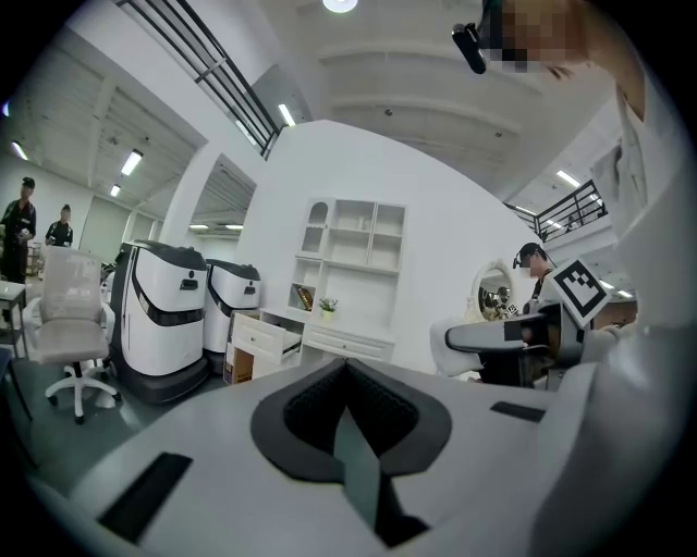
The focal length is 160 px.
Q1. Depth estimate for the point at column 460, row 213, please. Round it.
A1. approximately 1.6 meters

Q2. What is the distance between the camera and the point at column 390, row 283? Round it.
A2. approximately 1.6 meters

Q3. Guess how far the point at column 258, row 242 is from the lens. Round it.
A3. approximately 2.0 meters

